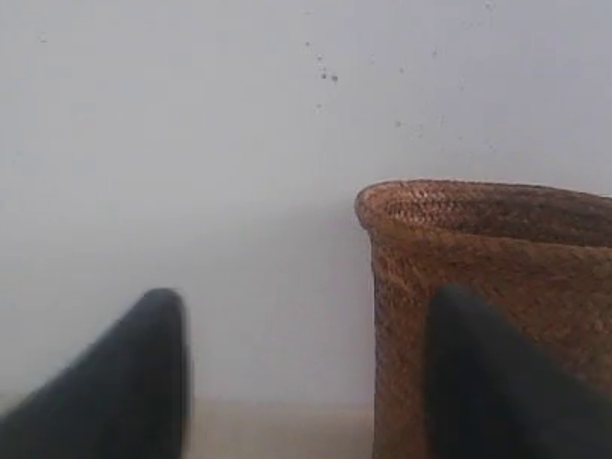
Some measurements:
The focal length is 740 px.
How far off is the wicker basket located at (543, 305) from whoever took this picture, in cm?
45.4 cm
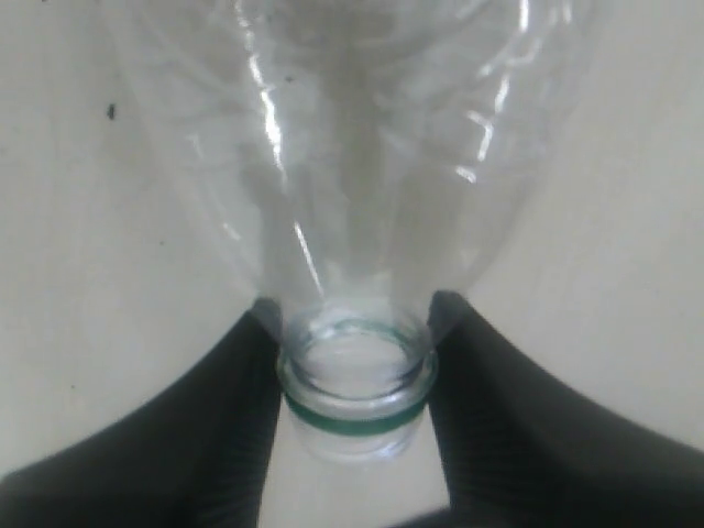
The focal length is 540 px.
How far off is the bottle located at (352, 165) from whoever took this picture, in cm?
12.7 cm
